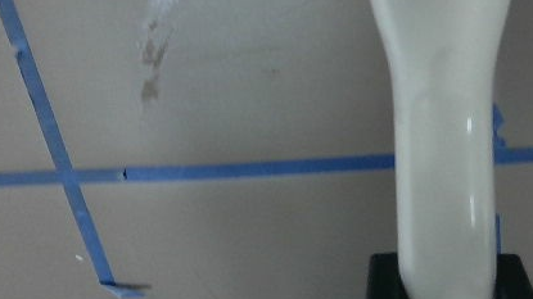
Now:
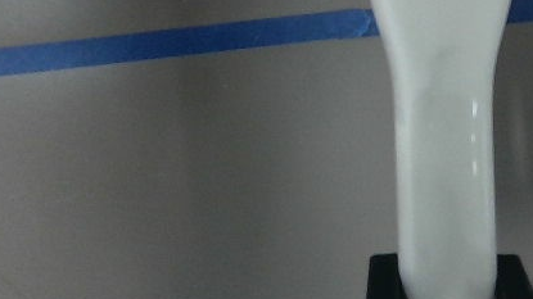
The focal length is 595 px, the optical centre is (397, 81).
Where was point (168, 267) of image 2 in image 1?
[315, 298]
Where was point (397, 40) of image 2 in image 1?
moved
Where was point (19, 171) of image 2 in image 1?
[230, 234]
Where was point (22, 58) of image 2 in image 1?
[239, 171]
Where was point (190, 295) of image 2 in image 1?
out of view
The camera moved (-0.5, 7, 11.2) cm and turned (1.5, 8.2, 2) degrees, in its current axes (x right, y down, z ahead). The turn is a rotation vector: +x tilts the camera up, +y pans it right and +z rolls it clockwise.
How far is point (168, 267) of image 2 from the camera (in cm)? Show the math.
In image 1: (315, 298)
Lens distortion: small
Corrected for the turn = (315, 298) rotated by (-1.5, -8.2, -2) degrees = (233, 327)
Shift in x = 233 - 168 = 65 px
Pixels from centre = 233 - 397 = -164 px
Depth = (focal length * move right - pixels from centre * move ahead) / shift = (595 * (-0.5) - (-164) * 11.2) / 65 = (-297.5 - (-1836.8)) / 65 = 1539.3 / 65 = 23.7 cm
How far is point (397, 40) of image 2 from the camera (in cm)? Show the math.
In image 1: it moved, so can't triangulate
Depth: about 14.4 cm
